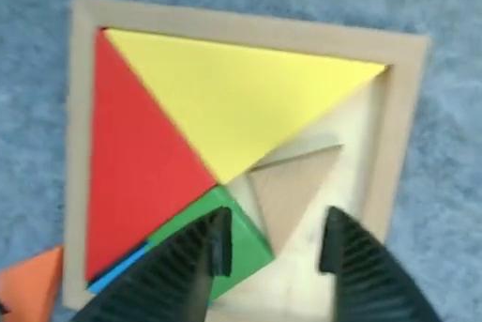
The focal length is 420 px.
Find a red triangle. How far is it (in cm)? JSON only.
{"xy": [148, 174], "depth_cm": 15.4}
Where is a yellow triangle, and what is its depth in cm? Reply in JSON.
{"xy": [237, 100], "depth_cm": 14.4}
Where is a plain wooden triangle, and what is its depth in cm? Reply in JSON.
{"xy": [285, 185], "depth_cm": 15.4}
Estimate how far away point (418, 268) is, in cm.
15.8
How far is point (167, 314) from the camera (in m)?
0.09
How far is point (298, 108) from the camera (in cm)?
14.2
